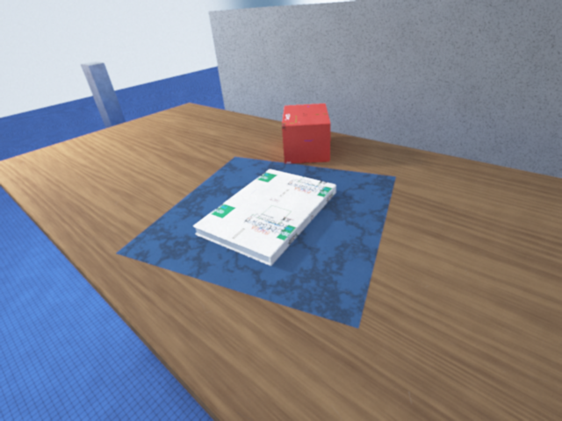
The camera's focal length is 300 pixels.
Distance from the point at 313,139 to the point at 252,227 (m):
0.249
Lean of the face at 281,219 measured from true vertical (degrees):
90
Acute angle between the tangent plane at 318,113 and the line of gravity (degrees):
90
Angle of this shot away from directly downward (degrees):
56
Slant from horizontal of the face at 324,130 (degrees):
90
